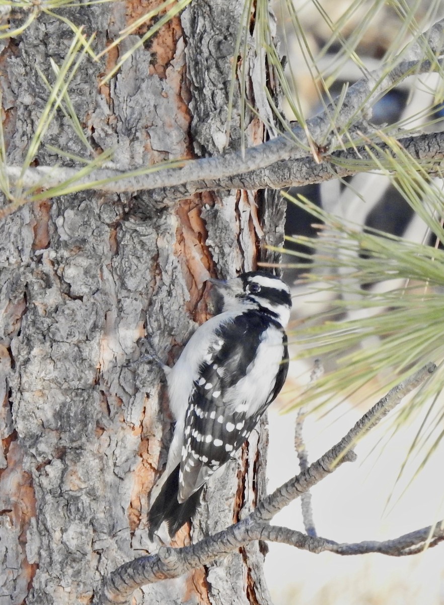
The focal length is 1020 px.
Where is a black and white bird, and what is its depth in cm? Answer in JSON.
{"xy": [222, 389], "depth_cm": 65.3}
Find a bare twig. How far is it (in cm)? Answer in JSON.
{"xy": [304, 455], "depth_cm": 57.9}
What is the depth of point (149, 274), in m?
0.591
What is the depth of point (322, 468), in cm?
47.9
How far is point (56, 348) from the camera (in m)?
0.567
